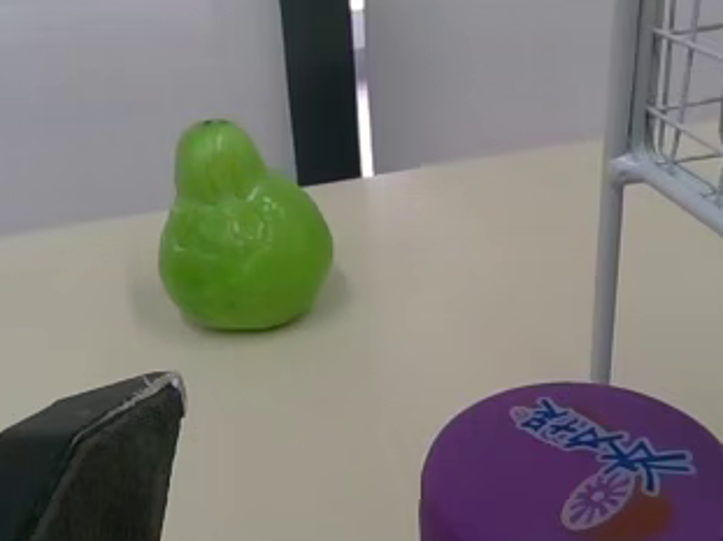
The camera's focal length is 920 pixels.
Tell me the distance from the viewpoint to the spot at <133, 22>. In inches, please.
24.6
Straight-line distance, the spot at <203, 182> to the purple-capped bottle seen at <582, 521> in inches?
13.0
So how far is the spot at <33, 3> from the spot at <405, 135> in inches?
10.5
